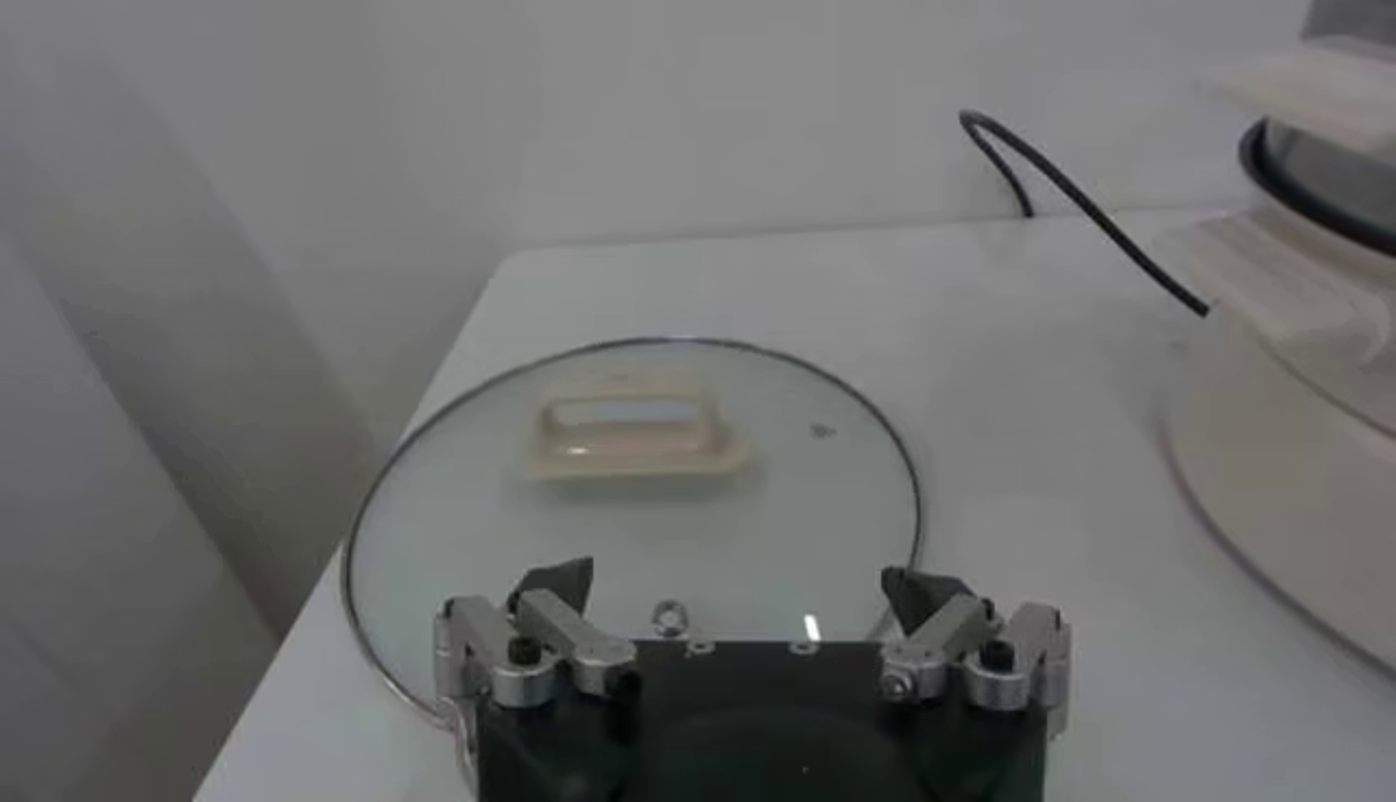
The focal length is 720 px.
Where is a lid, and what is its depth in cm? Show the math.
Location: (657, 511)
Endpoints: (346, 561), (910, 458)
Size in the image = √((910 - 346)² + (561 - 458)²) = 573 px
Real size ≈ 28.0 cm
Depth = focal length × real size / size in the image = 720 × 28.0 / 573 = 35.2 cm
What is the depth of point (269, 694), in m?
0.29
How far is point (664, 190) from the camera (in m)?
0.60
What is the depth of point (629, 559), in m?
0.33
